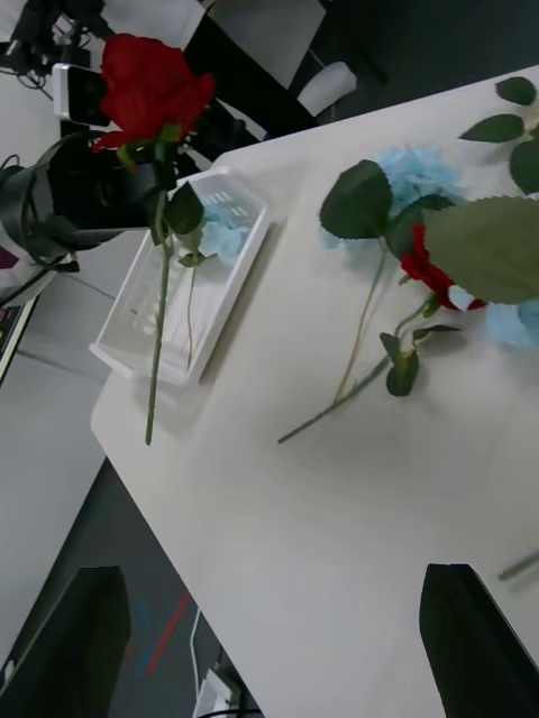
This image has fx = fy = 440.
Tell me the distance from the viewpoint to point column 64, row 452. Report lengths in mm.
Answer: 2380 mm.
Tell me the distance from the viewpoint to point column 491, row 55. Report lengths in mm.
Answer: 1517 mm.
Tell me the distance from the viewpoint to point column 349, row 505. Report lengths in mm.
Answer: 439 mm.
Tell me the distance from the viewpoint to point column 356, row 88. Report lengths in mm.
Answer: 2088 mm.
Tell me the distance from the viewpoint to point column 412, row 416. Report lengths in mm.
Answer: 423 mm.
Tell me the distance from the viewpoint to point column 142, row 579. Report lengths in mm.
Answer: 1930 mm.
